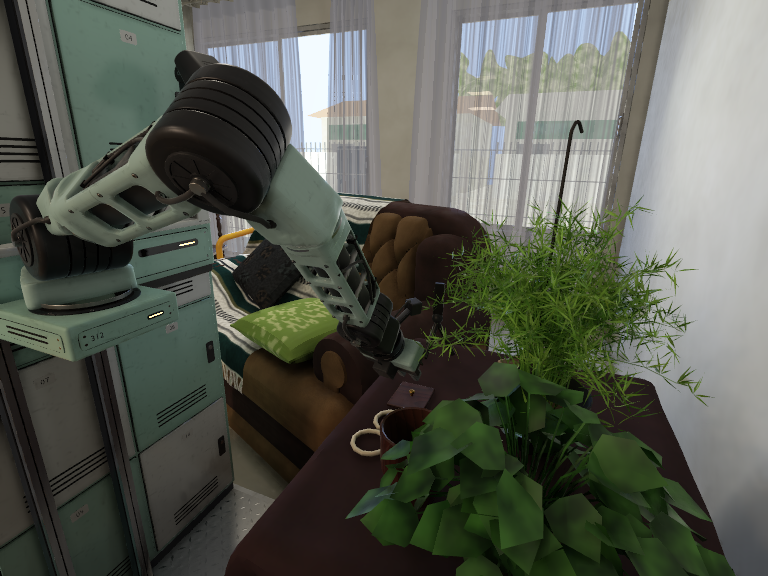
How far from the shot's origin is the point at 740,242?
1.009 metres

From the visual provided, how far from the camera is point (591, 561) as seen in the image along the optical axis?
1.102ft

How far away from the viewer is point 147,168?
0.362 metres

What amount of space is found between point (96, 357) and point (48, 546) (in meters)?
0.351

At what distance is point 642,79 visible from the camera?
2.412 m

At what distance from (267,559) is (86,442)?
21.49 inches

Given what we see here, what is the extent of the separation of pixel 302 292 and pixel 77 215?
59.53 inches

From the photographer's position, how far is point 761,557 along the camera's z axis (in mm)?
749

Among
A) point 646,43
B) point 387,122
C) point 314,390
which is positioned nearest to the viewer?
point 314,390

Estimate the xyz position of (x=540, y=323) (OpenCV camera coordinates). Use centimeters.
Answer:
(24.3, 5.5, 62.8)

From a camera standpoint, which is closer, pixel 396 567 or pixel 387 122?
pixel 396 567

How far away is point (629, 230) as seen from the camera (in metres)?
2.472

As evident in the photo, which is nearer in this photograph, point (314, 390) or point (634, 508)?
point (634, 508)

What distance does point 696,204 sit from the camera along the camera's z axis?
4.470 ft

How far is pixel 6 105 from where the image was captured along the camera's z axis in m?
0.618

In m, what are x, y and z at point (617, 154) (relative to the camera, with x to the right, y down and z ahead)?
(1.493, -0.854, 2.580)

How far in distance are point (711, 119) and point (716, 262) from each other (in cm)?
54.6

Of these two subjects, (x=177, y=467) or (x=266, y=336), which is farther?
(x=266, y=336)

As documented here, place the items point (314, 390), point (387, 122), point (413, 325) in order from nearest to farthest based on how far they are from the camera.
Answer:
point (314, 390) < point (413, 325) < point (387, 122)

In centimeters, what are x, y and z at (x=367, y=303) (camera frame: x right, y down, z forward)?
(-2.4, 2.2, 57.7)

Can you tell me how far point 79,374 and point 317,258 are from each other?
636 mm

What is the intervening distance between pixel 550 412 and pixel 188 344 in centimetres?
84.9

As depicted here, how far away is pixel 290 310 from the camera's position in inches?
61.02
